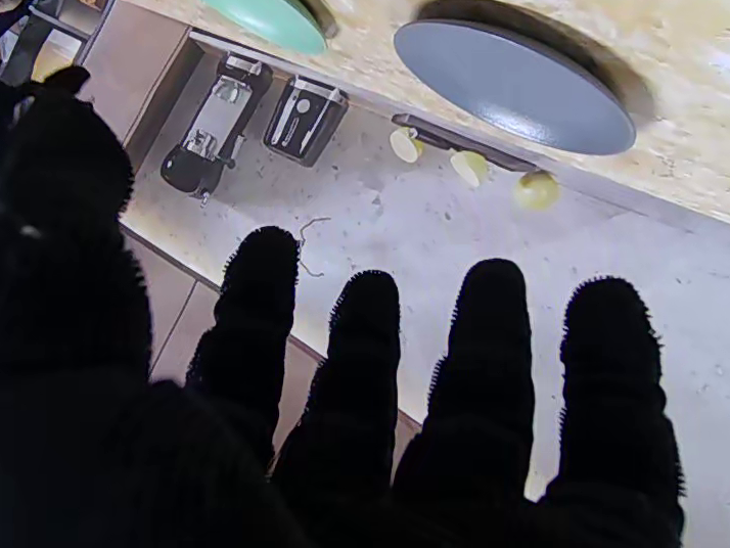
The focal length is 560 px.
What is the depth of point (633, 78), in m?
0.332
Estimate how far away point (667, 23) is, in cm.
26.4
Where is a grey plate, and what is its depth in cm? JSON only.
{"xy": [496, 73], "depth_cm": 40.9}
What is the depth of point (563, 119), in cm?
41.1
